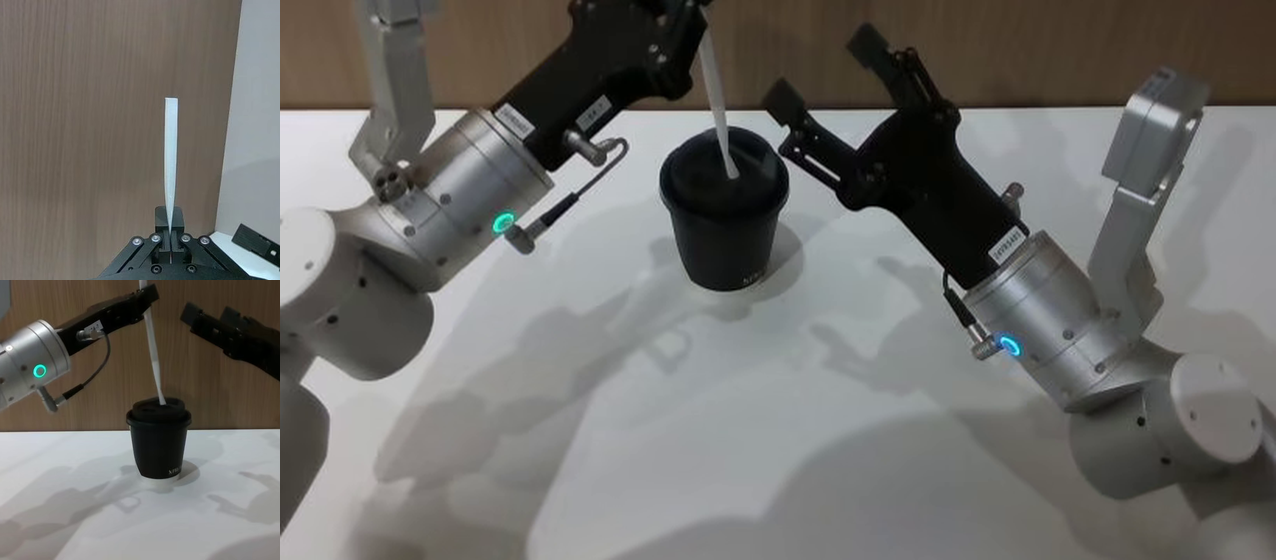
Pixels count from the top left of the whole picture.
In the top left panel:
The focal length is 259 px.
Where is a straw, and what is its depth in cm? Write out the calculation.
Position in the image: (171, 164)
Opposite edges: (169, 229), (171, 98)
Apparent span = √((171 - 169)² + (229 - 98)²) = 131 px
True span ≈ 8.3 cm
Distance from the camera = focal length × true span / apparent span = 259 × 8.3 / 131 = 16.4 cm
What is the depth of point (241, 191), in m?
0.780
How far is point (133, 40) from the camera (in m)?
0.402
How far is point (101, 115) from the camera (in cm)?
37.0
